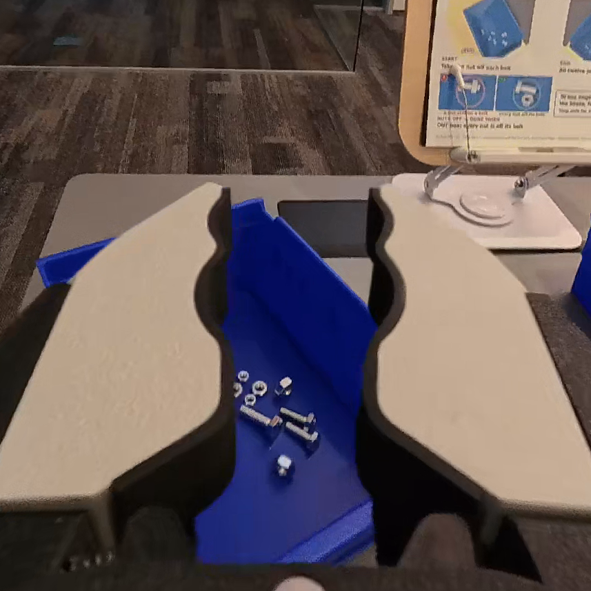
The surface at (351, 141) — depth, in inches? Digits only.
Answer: 93.0
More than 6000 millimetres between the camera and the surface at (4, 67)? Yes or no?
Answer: no
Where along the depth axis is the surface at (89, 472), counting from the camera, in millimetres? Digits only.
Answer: 68
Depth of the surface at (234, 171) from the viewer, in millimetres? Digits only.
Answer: 2112
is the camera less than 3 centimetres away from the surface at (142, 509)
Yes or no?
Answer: no
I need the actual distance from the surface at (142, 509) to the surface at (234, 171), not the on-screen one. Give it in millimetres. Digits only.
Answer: 2120
